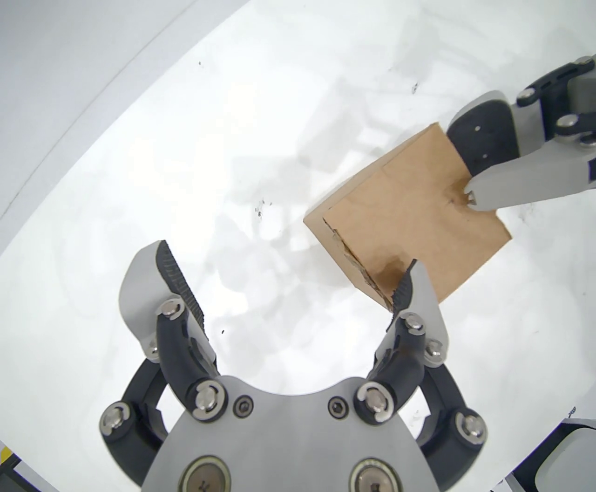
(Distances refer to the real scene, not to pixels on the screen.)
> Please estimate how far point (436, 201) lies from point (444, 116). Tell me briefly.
The estimated distance from point (444, 116) to point (436, 201) is 13.4 centimeters.
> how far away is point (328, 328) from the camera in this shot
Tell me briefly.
In camera coordinates, point (328, 328) has a depth of 20.4 centimeters.
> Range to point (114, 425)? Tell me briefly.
In camera coordinates, point (114, 425) has a depth of 6.3 centimeters.
